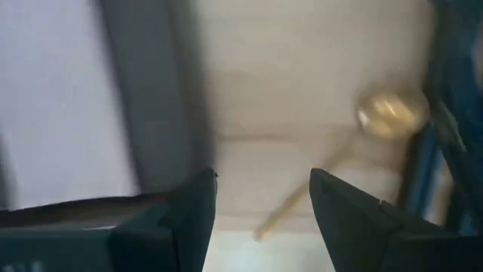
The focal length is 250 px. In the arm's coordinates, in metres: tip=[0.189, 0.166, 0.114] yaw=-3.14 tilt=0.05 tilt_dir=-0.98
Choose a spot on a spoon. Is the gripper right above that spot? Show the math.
Spoon: pixel (347, 154)
Where the gripper would land: (257, 114)
Gap right in the image ≈ 0.089 m
Gap up in the image ≈ -0.039 m
Image right, in the arm's axes = (cos(yaw), sin(yaw)) = (cos(-3.14), sin(-3.14)) = (-1.000, -0.002)
Image up, in the arm's axes = (-sin(yaw), cos(yaw)) = (0.002, -1.000)
Move = gap right × image right + gap up × image up = 0.089 × (-1.000, -0.002) + (-0.039) × (0.002, -1.000) = (-0.089, 0.039) m
New position = tip + move = (0.189, 0.166) + (-0.089, 0.039) = (0.100, 0.205) m
Distance to move = √((-0.089)² + 0.039²) = 0.097 m
Lined up (within 0.02 m)? 0.097 ≥ 0.02, so no
